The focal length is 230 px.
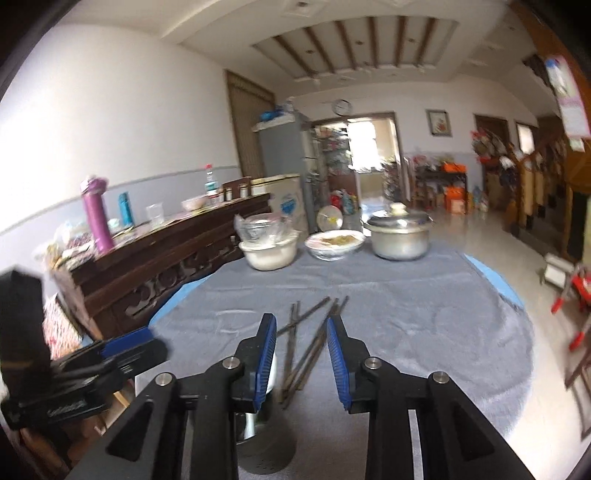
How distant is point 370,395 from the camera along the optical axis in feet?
0.217

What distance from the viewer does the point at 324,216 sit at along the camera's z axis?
8.975 ft

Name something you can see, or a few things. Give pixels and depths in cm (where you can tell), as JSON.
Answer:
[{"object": "holder", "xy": [266, 454]}, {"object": "chopsticks", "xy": [307, 347], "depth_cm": 34.3}]

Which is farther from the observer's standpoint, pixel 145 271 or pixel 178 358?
pixel 145 271

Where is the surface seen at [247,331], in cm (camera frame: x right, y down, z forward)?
(-9.7, 13.4, 40.5)

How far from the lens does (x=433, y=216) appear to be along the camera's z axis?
10.773 feet

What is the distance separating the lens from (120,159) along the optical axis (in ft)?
3.644

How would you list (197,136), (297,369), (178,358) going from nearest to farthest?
(297,369) → (178,358) → (197,136)

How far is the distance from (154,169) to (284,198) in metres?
1.312

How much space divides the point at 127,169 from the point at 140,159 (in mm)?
148

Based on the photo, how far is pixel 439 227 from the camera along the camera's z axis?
2682 mm

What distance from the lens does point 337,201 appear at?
4305 mm

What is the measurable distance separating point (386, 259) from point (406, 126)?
4.471 meters

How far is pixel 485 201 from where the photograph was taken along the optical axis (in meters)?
3.200

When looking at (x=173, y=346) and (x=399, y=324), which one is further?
(x=173, y=346)

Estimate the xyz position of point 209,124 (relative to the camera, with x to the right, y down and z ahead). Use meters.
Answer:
(-0.969, -1.463, 1.992)

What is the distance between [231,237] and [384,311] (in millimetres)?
662

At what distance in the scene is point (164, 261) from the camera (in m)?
0.565
